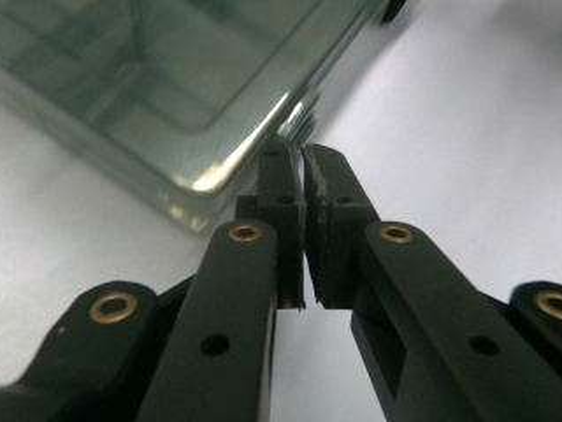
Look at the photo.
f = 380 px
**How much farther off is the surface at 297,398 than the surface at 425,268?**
Around 5.4 cm.

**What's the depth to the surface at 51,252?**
Around 12.2 cm.

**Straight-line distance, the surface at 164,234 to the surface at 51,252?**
Around 3.6 cm.

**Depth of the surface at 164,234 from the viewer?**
Around 13.2 cm.

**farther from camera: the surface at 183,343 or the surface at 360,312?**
The surface at 360,312.

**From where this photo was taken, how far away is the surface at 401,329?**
Around 6.3 cm.

